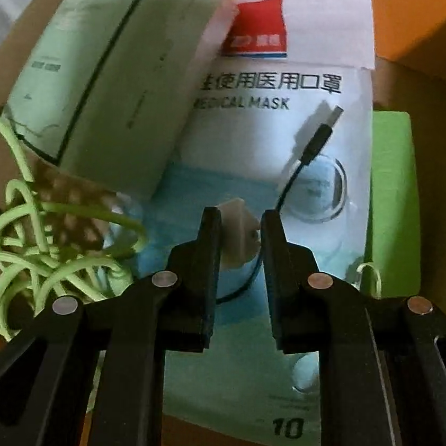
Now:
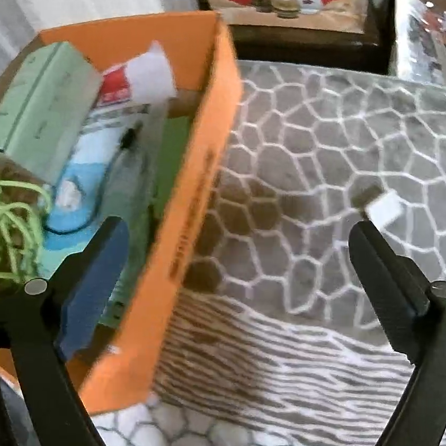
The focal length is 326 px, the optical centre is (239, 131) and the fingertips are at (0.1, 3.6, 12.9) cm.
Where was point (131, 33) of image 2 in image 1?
out of view
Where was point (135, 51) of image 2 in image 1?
out of view
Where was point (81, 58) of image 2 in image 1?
out of view
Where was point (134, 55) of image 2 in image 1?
out of view
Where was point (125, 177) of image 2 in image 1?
[306, 213]
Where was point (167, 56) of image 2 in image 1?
out of view
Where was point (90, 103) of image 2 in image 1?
[215, 50]
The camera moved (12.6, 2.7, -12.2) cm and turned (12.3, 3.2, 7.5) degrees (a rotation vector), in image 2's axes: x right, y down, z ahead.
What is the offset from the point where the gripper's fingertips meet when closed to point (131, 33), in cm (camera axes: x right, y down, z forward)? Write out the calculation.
In image 1: out of view, so can't triangulate
Depth ≈ 29.1 cm
Right of the camera ≈ -10.5 cm
Down from the camera ≈ -9.4 cm
Offset = (right, down, depth) - fingertips = (-10.5, -9.4, 29.1) - (0.1, 3.6, 12.9) = (-10.6, -13.0, 16.2) cm
Between the fingers? no
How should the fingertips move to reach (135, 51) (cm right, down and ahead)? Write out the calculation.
In image 1: out of view, so can't triangulate
Depth ≈ 30.5 cm
Right of the camera ≈ -10.4 cm
Down from the camera ≈ -7.9 cm
Offset = (right, down, depth) - fingertips = (-10.4, -7.9, 30.5) - (0.1, 3.6, 12.9) = (-10.5, -11.5, 17.6) cm
Between the fingers? no
